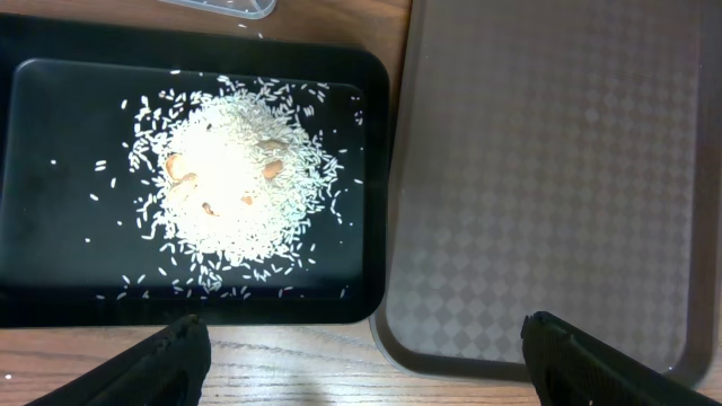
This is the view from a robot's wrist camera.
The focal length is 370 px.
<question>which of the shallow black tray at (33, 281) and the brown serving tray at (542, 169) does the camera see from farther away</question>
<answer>It would be the brown serving tray.</answer>
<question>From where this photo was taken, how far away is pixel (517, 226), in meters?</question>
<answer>Approximately 0.303 meters.</answer>
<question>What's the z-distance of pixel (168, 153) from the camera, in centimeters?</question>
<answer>Pixel (168, 153) sits about 26.2 centimeters away.</answer>
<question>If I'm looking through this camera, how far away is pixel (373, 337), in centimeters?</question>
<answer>Roughly 27.2 centimeters.</answer>
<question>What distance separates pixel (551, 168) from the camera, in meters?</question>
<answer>The camera is 0.312 meters from pixel (551, 168).</answer>
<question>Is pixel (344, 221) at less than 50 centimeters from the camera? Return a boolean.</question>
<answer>true</answer>
